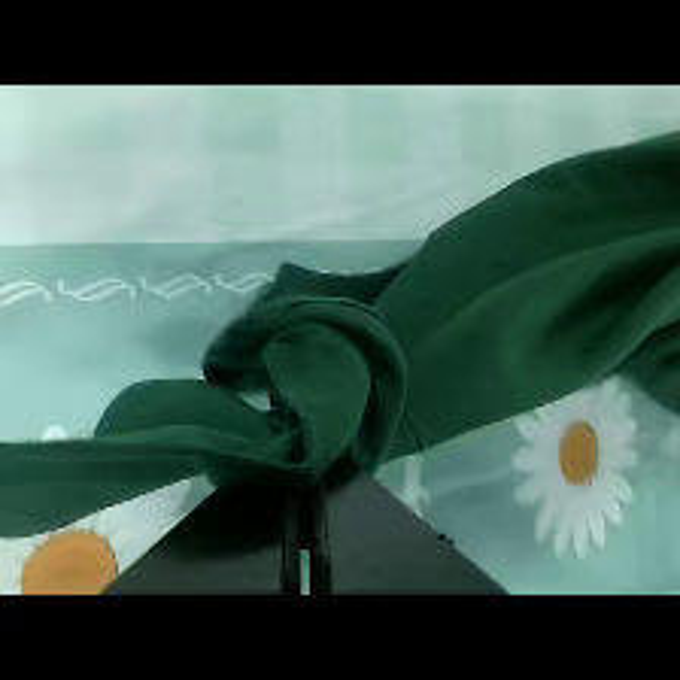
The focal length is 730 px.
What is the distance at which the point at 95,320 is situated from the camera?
303mm

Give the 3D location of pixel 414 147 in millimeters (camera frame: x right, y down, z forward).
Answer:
(53, -111, 394)

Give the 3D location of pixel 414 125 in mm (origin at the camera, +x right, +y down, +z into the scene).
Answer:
(53, -122, 395)

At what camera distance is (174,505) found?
0.32 meters

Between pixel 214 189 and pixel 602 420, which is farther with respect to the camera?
pixel 602 420

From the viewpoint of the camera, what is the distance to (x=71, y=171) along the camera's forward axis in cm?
30.0

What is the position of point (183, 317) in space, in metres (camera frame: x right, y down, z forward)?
(-0.059, -0.015, 0.323)

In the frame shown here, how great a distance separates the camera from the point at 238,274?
13.29 inches

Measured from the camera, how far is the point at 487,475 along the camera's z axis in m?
0.42

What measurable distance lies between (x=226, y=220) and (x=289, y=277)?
0.135 feet

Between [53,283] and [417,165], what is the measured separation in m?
0.20

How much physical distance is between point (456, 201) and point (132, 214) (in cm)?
18.6

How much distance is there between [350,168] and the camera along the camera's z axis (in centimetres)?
37.2

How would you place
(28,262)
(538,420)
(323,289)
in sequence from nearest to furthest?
(28,262)
(323,289)
(538,420)

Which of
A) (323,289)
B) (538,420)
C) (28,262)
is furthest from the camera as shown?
(538,420)

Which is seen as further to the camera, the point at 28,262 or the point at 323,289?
the point at 323,289

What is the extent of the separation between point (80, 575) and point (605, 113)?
418mm

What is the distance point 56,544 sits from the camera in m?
0.29

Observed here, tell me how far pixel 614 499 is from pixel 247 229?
0.31m

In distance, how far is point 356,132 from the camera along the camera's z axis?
1.230ft

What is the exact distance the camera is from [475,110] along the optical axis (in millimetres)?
417

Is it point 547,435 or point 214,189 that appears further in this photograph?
point 547,435

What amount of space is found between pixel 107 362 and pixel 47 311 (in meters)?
0.03
